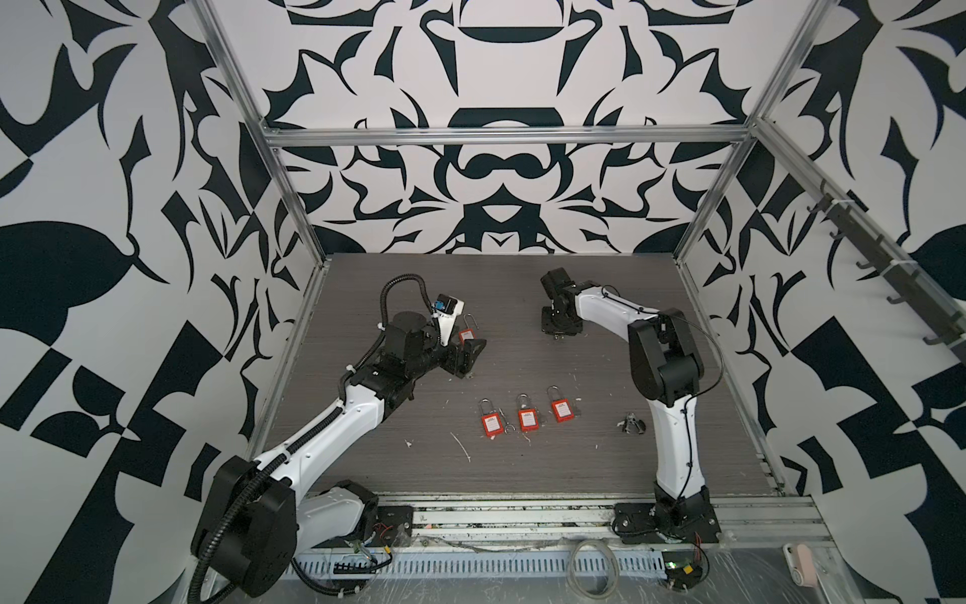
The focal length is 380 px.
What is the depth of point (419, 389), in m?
0.747
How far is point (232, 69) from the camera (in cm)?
82.9
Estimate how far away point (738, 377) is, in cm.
101.9
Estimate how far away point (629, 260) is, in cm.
129.6
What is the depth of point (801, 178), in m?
0.783
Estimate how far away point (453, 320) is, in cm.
72.4
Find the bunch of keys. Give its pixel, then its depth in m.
(640, 426), 0.868 m
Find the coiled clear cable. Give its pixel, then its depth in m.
(570, 563), 0.705 m
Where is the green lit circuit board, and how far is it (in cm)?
(683, 568), 71.4 cm
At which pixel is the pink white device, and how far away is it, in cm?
(799, 558), 68.9 cm
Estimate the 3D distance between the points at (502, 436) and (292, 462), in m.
0.516
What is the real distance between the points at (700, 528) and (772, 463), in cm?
28.5
